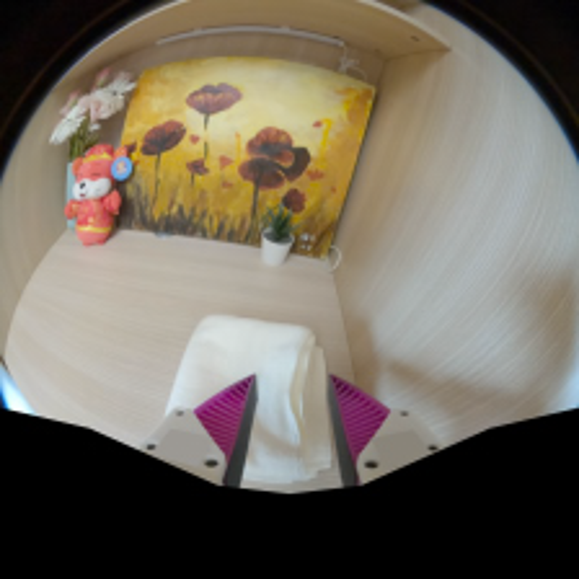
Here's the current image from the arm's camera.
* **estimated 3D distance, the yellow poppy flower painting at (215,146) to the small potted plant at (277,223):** 19.0 centimeters
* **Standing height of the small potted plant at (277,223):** 9.6 centimeters
